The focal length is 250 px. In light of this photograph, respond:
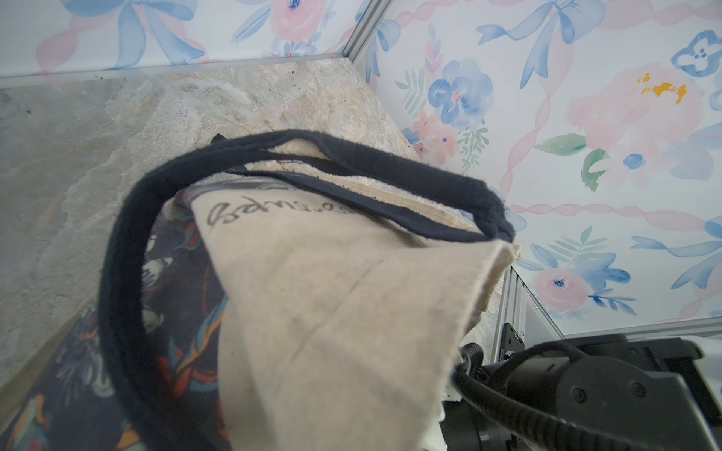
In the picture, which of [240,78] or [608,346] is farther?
[240,78]

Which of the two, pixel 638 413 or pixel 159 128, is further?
pixel 159 128

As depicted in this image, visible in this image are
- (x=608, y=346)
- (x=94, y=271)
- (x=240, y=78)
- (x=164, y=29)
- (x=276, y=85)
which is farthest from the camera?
(x=276, y=85)

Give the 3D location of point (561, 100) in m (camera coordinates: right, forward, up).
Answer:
(0.423, 0.521, 0.249)

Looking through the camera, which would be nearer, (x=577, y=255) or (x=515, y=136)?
(x=515, y=136)

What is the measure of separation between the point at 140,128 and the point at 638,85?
79.2 centimetres

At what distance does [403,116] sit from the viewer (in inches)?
27.38

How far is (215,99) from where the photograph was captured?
0.363 metres

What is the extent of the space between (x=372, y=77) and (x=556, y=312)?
816 millimetres

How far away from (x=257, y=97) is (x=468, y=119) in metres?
0.488

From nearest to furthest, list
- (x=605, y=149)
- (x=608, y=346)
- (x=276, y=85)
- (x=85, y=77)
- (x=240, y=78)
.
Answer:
1. (x=608, y=346)
2. (x=85, y=77)
3. (x=240, y=78)
4. (x=276, y=85)
5. (x=605, y=149)

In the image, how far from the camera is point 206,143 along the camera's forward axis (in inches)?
12.93

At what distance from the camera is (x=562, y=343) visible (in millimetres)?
161

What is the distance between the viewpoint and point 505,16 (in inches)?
20.06

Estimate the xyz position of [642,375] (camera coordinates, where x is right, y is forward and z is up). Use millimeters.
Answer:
(147, 129, -71)

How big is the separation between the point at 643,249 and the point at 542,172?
266 mm

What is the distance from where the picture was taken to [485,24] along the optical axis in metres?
0.529

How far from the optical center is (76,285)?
0.213 metres

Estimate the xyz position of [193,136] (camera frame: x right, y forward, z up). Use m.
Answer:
(-0.209, 0.322, 0.110)

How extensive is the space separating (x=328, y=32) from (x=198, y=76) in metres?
0.329

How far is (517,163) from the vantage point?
61.1 cm

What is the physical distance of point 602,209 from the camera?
567 millimetres

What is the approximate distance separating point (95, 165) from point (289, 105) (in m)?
0.284
